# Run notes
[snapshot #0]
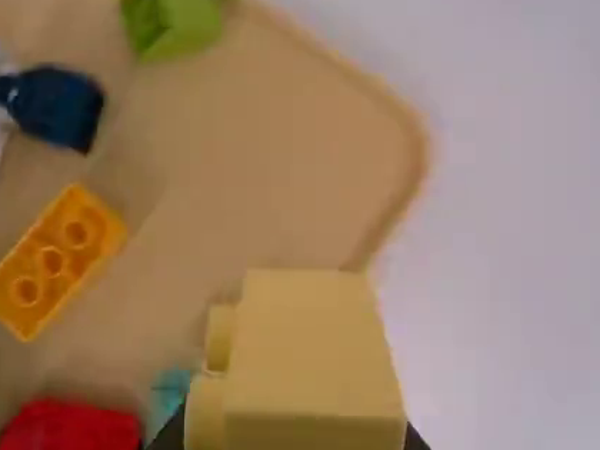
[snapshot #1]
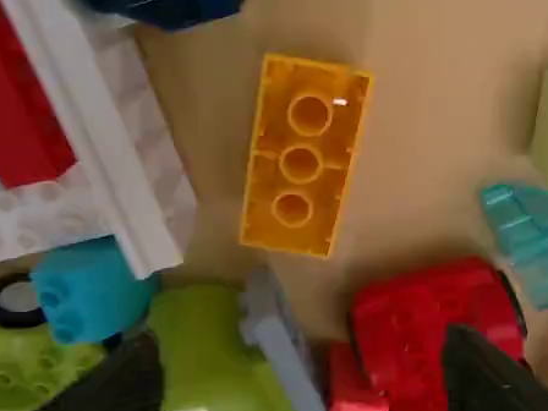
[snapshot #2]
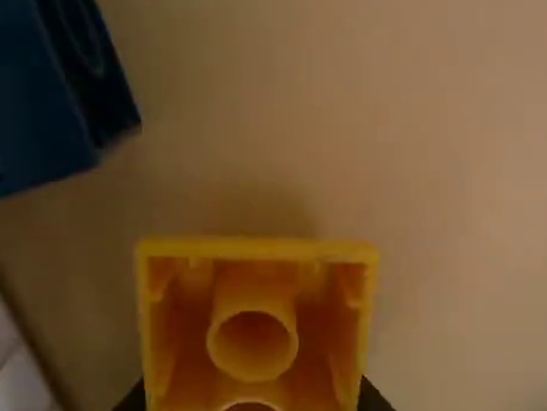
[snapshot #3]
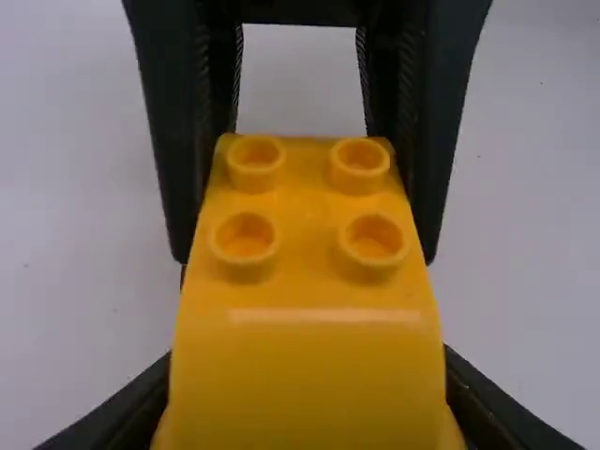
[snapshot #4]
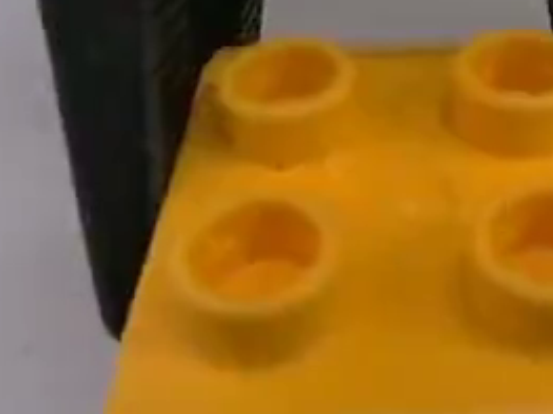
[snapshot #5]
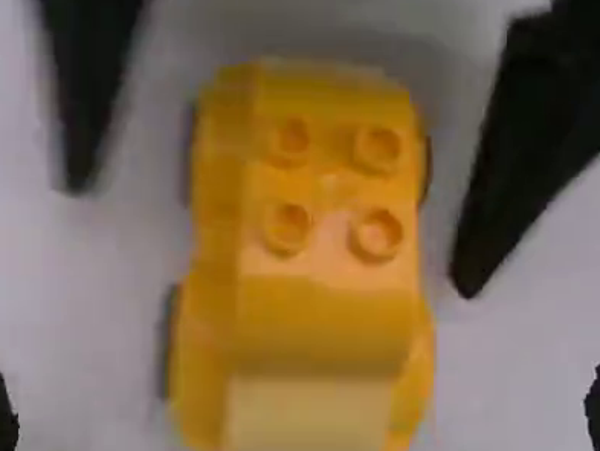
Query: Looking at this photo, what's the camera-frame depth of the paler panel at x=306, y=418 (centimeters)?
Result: about 11.4 cm
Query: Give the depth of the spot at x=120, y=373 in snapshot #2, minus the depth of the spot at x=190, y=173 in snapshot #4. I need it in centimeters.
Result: 3.1 cm
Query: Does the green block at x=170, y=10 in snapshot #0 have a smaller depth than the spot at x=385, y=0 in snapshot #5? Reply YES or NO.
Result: NO
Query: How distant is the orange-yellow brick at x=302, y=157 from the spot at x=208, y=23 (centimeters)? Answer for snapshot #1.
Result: about 5.4 cm
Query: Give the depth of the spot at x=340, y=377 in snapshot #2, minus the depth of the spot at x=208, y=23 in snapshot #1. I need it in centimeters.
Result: -8.5 cm
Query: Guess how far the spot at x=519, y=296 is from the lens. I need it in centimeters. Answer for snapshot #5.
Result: about 16.5 cm
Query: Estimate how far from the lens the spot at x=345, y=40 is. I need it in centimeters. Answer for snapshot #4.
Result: about 16.0 cm
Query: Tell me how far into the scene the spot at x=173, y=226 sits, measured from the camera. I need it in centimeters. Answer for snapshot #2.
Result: about 8.5 cm
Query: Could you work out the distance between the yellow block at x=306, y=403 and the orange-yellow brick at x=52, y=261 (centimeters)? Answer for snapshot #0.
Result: about 20.2 cm
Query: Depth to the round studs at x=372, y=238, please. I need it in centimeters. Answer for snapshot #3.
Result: about 5.8 cm
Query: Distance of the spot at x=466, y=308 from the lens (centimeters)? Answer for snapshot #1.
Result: about 16.5 cm
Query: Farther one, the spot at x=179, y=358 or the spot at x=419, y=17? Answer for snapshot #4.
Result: the spot at x=419, y=17
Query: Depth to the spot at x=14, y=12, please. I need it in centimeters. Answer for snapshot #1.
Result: about 12.1 cm
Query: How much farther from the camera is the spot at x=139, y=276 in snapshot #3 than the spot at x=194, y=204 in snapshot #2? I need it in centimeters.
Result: 3.5 cm
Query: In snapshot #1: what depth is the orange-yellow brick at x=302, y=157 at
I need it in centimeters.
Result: about 15.1 cm
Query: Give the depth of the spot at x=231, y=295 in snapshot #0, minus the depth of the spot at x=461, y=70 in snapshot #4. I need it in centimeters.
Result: 19.4 cm
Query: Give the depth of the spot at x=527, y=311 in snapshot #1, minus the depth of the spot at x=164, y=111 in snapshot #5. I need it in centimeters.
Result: 3.0 cm
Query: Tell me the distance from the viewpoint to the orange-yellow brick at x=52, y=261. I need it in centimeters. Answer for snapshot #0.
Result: about 23.4 cm
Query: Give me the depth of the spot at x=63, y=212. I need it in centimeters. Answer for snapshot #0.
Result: about 23.5 cm
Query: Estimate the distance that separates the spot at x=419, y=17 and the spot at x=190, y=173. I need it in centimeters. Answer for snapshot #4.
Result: about 11.0 cm
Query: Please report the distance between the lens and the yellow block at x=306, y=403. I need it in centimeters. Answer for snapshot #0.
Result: about 6.3 cm
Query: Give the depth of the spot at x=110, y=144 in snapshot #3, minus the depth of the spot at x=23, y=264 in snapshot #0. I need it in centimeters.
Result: -7.5 cm
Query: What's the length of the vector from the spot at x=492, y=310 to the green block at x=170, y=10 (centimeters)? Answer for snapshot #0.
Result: about 19.7 cm
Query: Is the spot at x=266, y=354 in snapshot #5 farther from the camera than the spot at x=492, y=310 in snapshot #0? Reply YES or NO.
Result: NO
